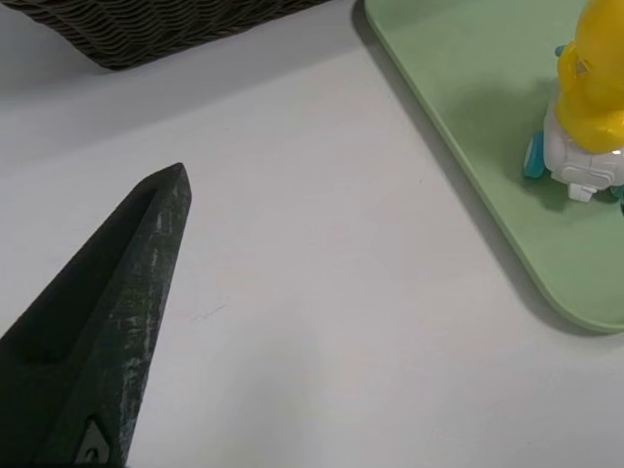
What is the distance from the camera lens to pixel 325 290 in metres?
0.291

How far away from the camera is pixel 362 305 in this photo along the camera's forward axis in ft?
0.938

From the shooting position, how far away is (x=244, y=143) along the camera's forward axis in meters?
0.335

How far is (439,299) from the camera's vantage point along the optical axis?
28.4 centimetres

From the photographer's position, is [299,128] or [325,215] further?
[299,128]

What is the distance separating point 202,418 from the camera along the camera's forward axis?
0.269 metres

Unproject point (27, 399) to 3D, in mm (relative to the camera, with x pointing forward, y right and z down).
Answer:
(71, -33, 19)

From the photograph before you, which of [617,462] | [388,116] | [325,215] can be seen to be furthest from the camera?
[388,116]

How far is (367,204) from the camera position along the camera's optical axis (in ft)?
1.019

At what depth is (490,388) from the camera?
26.2 cm

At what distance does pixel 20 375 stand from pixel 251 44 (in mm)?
326

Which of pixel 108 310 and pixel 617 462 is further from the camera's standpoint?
pixel 617 462

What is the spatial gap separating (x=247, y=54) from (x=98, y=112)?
0.096 m

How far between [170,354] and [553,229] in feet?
0.655

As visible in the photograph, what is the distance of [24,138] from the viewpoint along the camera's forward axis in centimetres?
35.0

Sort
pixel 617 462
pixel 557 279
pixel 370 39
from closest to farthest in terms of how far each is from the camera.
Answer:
pixel 617 462 < pixel 557 279 < pixel 370 39

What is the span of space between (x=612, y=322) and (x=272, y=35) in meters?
0.261

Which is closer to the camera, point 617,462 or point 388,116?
point 617,462

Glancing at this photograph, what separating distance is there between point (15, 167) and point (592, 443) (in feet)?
1.082

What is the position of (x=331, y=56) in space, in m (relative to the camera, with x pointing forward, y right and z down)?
(0.361, 0.013, -0.111)

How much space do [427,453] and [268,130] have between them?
0.628ft

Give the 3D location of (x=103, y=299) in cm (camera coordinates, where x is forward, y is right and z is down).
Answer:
(8.5, -2.9, 0.9)

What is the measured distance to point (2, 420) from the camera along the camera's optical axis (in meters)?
0.068
